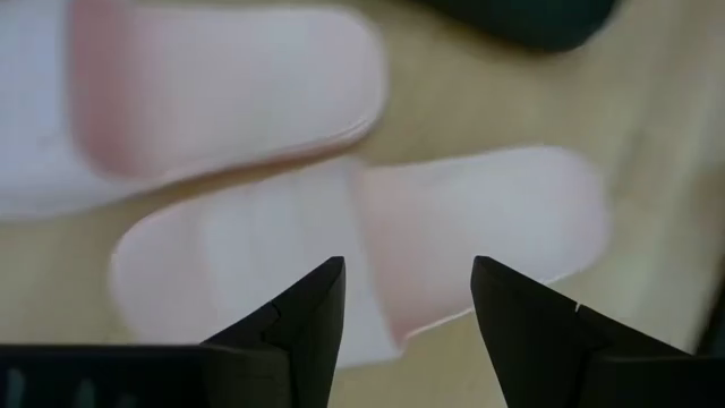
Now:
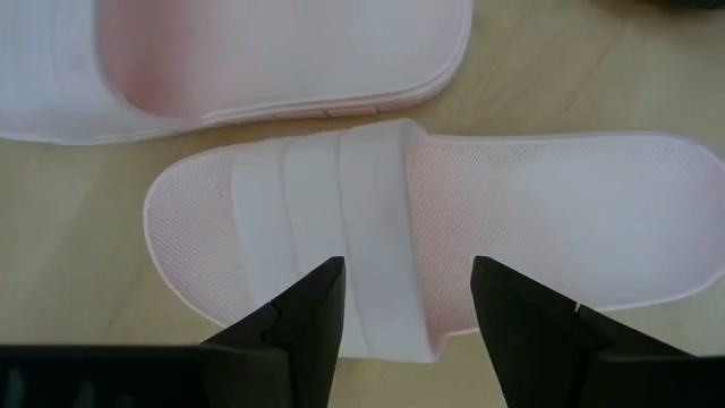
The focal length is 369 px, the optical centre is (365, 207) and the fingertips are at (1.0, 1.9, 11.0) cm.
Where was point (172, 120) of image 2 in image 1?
[136, 181]
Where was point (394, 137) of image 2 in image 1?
[341, 173]
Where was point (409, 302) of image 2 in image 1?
[371, 308]
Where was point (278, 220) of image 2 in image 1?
[247, 254]
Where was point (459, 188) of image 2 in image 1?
[399, 206]
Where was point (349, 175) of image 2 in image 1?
[306, 206]
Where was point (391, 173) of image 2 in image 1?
[342, 200]
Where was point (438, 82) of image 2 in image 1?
[369, 122]
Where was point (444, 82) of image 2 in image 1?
[374, 122]
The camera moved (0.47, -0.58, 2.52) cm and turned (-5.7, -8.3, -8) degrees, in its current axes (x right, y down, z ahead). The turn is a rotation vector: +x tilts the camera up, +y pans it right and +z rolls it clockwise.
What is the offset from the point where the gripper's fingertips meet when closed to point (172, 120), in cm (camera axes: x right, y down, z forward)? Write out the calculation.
Match in image 1: (136, 181)
Lens distortion: small
Corrected for the turn = (136, 181) rotated by (5.7, 8.3, 8) degrees = (209, 121)
Shift in x = 209 - 172 = 37 px
Pixels from centre = 209 - 365 = -156 px
Depth = (focal length · move right - pixels from centre · move ahead) / shift = (369 · 0.47 - (-156) · 2.52) / 37 = (173.43 - (-393.12)) / 37 = 566.55 / 37 = 15.3 cm
Right of the camera = (x - centre x) · depth / focal length = (172 - 365) · 15.3 / 369 = -8.0 cm
Down from the camera = (y - centre y) · depth / focal length = (120 - 207) · 15.3 / 369 = -3.6 cm
From the fingertips = (right, down, depth) - fingertips = (-8.0, -3.6, 15.3) - (1.0, 1.9, 11.0) = (-9.0, -5.5, 4.3) cm
Would the fingertips close on that exact spot? no
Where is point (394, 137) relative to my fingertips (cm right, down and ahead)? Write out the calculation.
Match in image 1: (341, 173)
Lens distortion: small
Corrected for the turn = (341, 173) rotated by (5.7, 8.3, 8) degrees = (402, 136)
Shift in x = 402 - 394 = 8 px, too small to triangulate
Depth by eye ≈ 13.8 cm
Right of the camera = (x - centre x) · depth / focal length = (394 - 365) · 13.8 / 369 = 1.1 cm
Down from the camera = (y - centre y) · depth / focal length = (137 - 207) · 13.8 / 369 = -2.6 cm
From the fingertips = (right, down, depth) - fingertips = (1.1, -2.6, 13.8) - (1.0, 1.9, 11.0) = (0.1, -4.5, 2.8) cm
Would the fingertips close on that exact spot? no
